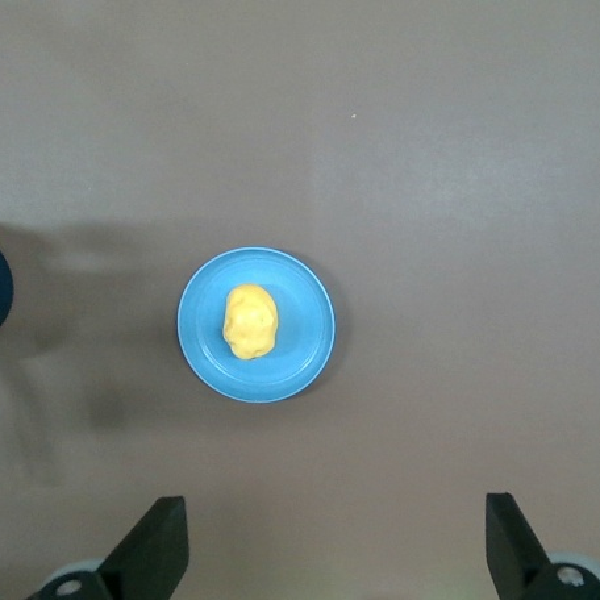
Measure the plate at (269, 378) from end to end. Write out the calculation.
Actual size ≈ 19.8 cm
Edges: (178, 325), (334, 325)
Size in pixels = 334 - 178 = 156 px
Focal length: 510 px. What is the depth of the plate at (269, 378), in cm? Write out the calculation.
Depth = focal length · actual size / size in pixels = 510 · 19.8 / 156 = 64.7 cm
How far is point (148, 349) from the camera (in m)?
0.675
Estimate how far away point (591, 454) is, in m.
0.692
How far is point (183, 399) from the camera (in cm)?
68.5
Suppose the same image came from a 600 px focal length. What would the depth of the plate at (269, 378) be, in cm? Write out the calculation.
Depth = focal length · actual size / size in pixels = 600 · 19.8 / 156 = 76.2 cm
